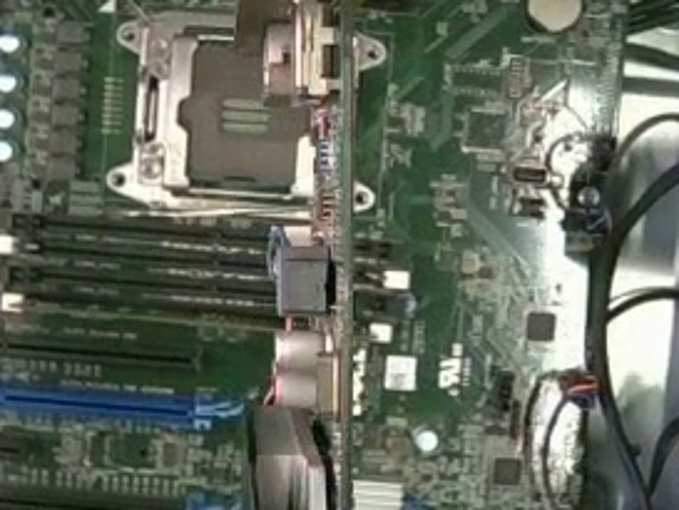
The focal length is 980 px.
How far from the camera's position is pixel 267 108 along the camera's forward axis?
1.229 ft

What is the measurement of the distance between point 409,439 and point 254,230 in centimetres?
10.2

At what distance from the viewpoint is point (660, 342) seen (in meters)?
0.405

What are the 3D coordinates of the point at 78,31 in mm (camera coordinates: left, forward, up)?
(100, 369, 86)

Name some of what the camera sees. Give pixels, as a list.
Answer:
- gpu [304, 282]

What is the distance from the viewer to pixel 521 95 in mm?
383

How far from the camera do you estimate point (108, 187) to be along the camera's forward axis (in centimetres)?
37.4

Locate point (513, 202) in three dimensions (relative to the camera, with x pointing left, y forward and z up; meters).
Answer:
(-0.066, 0.385, 0.020)

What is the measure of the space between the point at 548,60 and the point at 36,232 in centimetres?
20.7

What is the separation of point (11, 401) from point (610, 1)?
0.913 ft

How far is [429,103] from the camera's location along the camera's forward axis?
38.1 centimetres

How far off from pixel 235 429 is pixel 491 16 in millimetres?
187

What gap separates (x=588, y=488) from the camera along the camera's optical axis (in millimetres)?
396

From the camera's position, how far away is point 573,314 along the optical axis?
38.9 centimetres

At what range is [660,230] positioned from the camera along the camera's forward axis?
40.1cm
